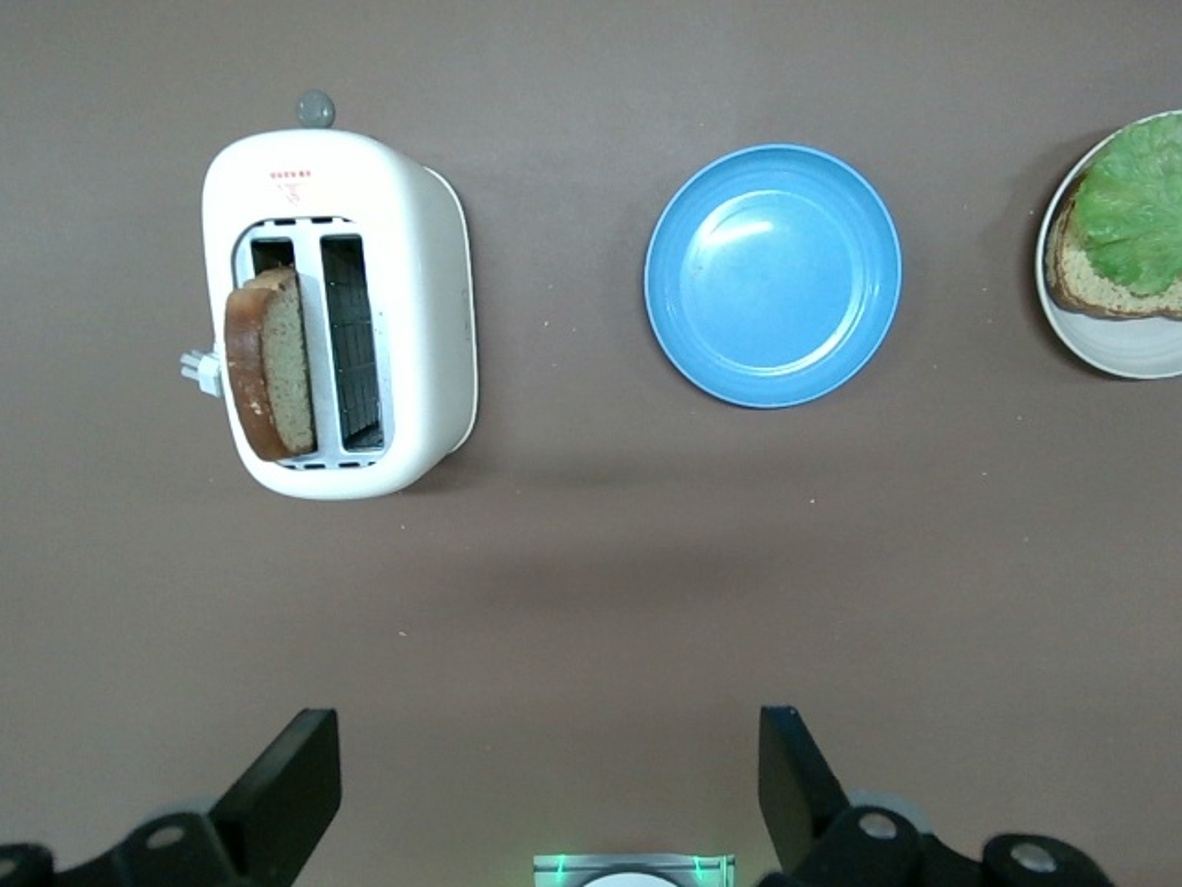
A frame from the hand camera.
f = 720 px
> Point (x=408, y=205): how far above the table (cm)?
about 14.7 cm
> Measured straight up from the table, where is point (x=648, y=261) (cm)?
about 2.4 cm
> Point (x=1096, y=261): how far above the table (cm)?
about 2.0 cm
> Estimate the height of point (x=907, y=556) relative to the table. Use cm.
about 0.0 cm
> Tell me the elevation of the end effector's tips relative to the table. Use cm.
about 44.2 cm
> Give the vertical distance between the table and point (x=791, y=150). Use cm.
about 2.2 cm
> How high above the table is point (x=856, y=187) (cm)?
about 1.8 cm
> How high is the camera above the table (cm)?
about 58.9 cm
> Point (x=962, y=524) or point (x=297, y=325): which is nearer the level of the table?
point (x=962, y=524)
